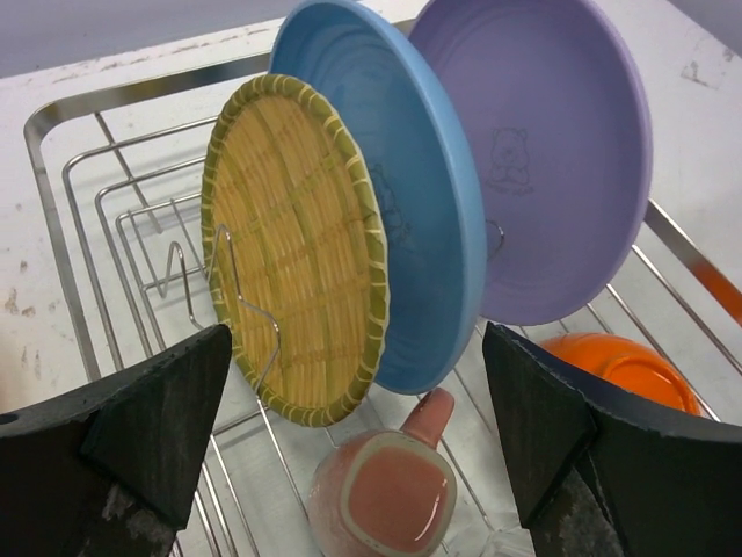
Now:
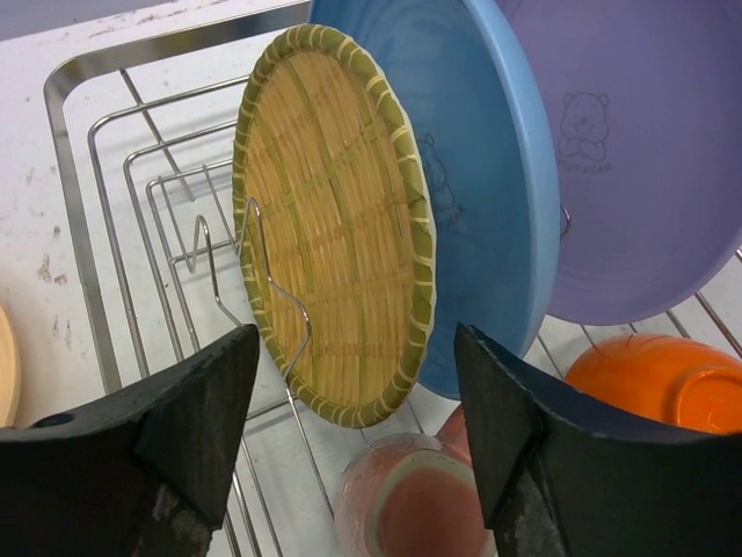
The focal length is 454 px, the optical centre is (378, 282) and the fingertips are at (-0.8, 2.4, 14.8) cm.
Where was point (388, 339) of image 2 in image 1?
[351, 340]
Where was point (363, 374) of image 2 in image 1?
[330, 375]
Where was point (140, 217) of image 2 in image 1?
[113, 247]
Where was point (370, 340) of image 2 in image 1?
[334, 344]
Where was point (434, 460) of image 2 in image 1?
[395, 439]
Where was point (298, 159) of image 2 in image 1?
[263, 189]
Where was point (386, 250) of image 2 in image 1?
[346, 262]
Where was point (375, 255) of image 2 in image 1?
[336, 268]
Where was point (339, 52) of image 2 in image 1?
[299, 97]
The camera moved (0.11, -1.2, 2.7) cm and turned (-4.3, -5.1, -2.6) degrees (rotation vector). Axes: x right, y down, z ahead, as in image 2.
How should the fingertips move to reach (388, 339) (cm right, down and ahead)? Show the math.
Match in image 1: (351, 340)
Lens distortion: small
Corrected for the turn = (351, 340) rotated by (4.3, 5.1, 2.6) degrees = (390, 305)
Shift in y = 305 − 339 = -34 px
Pixels from centre = 305 − 282 = 23 px
Depth = (focal length × move down − pixels from centre × move ahead) ÷ shift = (454 × (-1.2) − 23 × 2.7) ÷ (-34) = (-544.8 − 62.1) ÷ (-34) = -606.9 ÷ (-34) = 17.8 cm
Right of the camera = (x − centre x) × depth ÷ focal length = (388 − 378) × 17.8 ÷ 454 = 0.4 cm
Down from the camera = (y − centre y) × depth ÷ focal length = (339 − 282) × 17.8 ÷ 454 = 2.2 cm
From the fingertips = (right, down, depth) − fingertips = (0.4, 2.2, 17.8) − (-0.8, 2.4, 14.8) = (1.2, -0.2, 3.0) cm
Between the fingers? no
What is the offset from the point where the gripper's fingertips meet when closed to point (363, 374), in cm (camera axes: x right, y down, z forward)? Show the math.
Match in image 1: (330, 375)
Lens distortion: small
Corrected for the turn = (330, 375) rotated by (4.3, 5.1, 2.6) degrees = (368, 338)
Shift in y = 338 − 374 = -36 px
Pixels from centre = 338 − 282 = 56 px
Depth = (focal length × move down − pixels from centre × move ahead) ÷ shift = (454 × (-1.2) − 56 × 2.7) ÷ (-36) = (-544.8 − 151.2) ÷ (-36) = -696 ÷ (-36) = 19.3 cm
Right of the camera = (x − centre x) × depth ÷ focal length = (363 − 378) × 19.3 ÷ 454 = -0.6 cm
Down from the camera = (y − centre y) × depth ÷ focal length = (374 − 282) × 19.3 ÷ 454 = 3.9 cm
From the fingertips = (right, down, depth) − fingertips = (-0.6, 3.9, 19.3) − (-0.8, 2.4, 14.8) = (0.2, 1.5, 4.5) cm
Between the fingers? no
